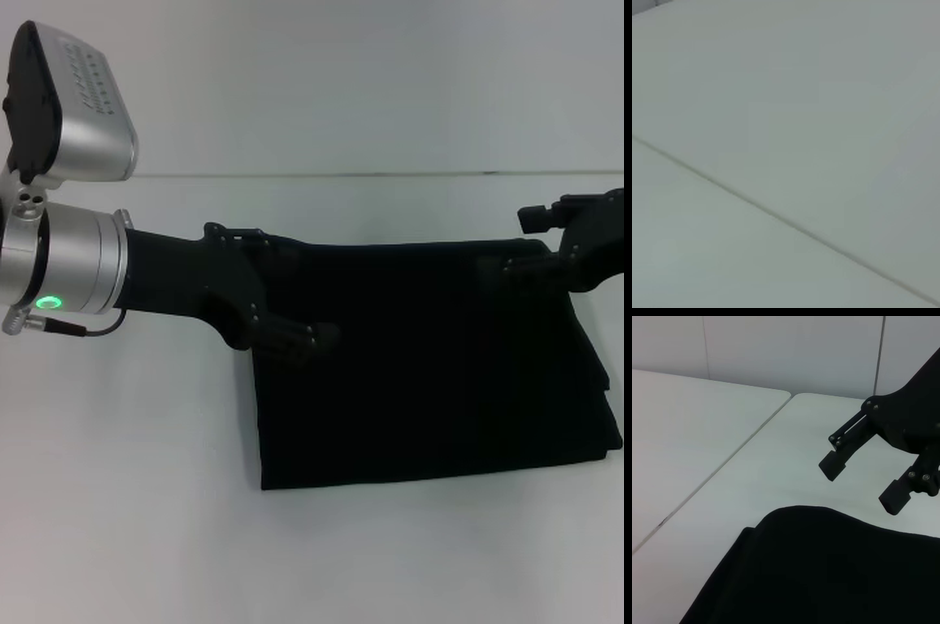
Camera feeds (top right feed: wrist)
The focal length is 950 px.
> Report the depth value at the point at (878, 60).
around 75.4 centimeters
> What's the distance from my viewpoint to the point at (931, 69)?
around 73.3 centimeters
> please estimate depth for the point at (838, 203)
around 57.1 centimeters
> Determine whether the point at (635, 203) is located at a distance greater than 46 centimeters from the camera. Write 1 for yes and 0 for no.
1
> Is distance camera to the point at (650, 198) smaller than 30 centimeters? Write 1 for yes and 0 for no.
0
